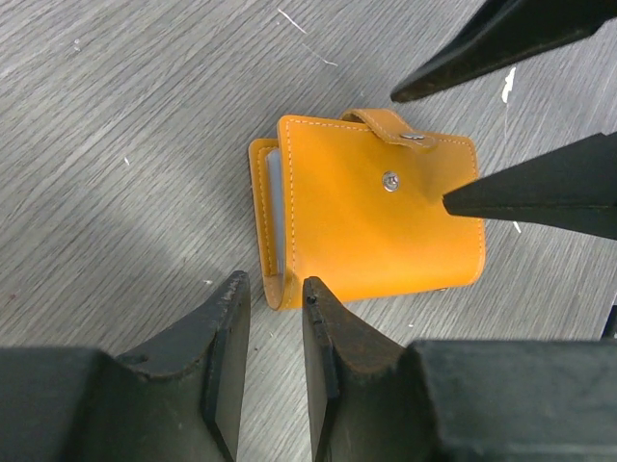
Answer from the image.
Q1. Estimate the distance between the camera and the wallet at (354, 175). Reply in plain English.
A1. Its depth is about 173 millimetres.

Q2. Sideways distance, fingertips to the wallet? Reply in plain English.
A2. Roughly 33 millimetres right.

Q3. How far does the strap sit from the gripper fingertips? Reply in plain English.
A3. The gap is 87 millimetres.

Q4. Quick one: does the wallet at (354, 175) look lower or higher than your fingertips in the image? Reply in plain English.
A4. In the image, the wallet at (354, 175) appears higher than the fingertips.

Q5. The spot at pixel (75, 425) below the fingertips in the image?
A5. Yes.

